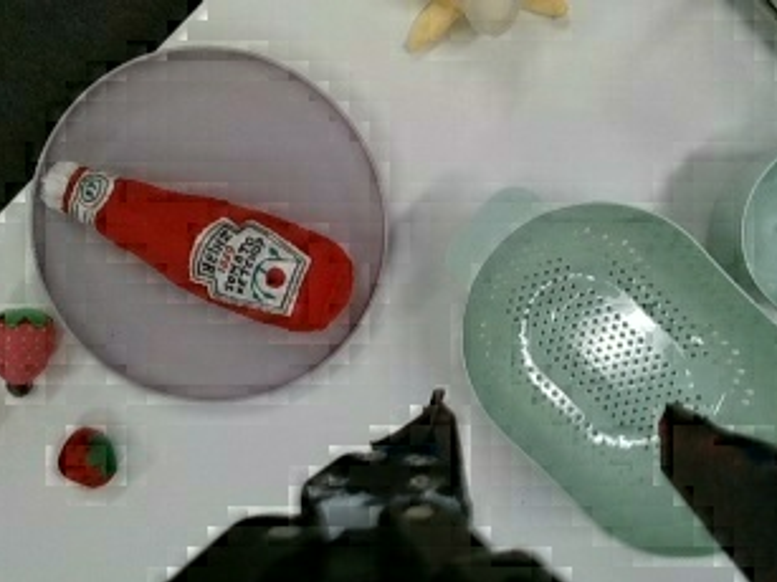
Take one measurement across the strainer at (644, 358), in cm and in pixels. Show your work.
Physical size ~ 18.1 cm
Opposite edges: (539, 465), (728, 275)
Size in pixels = sqrt((728 - 539)**2 + (465 - 275)**2) = 268 px
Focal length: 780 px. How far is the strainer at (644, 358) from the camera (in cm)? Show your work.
Distance = focal length * physical size / size in pixels = 780 * 18.1 / 268 = 52.7 cm
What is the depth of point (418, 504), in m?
0.112
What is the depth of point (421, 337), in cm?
59.2
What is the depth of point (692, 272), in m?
0.526
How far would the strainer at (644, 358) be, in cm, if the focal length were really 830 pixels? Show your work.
Distance = focal length * physical size / size in pixels = 830 * 18.1 / 268 = 56.1 cm
